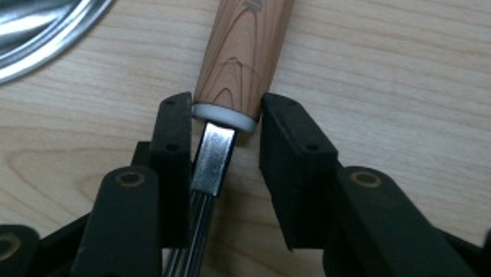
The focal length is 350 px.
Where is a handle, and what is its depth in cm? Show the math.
Pixel: (249, 28)
Edge pixels: (222, 1), (287, 20)
Apparent size = sqrt((287 - 222)^2 + (20 - 1)^2) = 68 px
Physical size: about 1.8 cm
Distance = focal length * physical size / apparent size = 350 * 1.8 / 68 = 9.3 cm
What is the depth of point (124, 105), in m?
0.125
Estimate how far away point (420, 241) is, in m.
0.053
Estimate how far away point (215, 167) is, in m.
0.088
